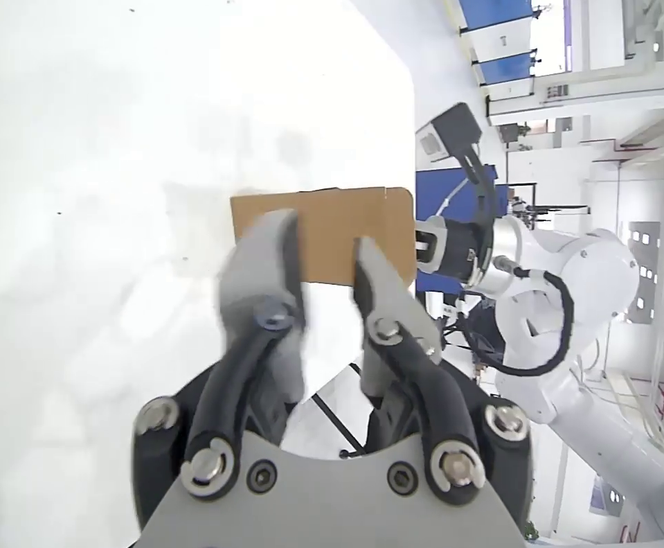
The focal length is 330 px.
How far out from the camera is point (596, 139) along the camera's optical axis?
18.337 feet

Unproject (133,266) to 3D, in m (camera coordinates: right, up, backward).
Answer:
(-0.146, 0.005, -0.240)

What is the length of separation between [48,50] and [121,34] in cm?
5.4

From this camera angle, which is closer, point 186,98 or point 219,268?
point 186,98

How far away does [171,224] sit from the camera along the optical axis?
0.862 ft

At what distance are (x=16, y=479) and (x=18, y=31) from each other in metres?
0.260

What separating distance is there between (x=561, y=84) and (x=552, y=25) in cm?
89.8

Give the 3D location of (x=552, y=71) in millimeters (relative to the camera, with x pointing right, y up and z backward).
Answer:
(3460, 3155, -4791)

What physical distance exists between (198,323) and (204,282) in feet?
0.122

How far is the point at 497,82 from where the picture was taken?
5.229 meters

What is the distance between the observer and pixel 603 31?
14.418ft

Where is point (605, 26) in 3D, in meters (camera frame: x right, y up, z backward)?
(4.110, 3.678, -4.365)

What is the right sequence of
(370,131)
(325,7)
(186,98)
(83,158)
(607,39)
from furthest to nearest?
(607,39)
(370,131)
(325,7)
(186,98)
(83,158)

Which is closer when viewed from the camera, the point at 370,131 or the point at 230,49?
the point at 230,49

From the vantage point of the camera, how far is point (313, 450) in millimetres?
1812

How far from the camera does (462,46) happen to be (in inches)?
177.75

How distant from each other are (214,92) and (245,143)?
55 millimetres

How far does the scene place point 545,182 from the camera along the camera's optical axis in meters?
5.933

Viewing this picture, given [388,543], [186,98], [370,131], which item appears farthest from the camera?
[370,131]

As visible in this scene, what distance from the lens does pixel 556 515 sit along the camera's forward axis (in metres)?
5.157

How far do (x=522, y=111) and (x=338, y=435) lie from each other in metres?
6.020

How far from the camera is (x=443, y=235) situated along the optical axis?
0.942 feet

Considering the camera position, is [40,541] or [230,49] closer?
[40,541]
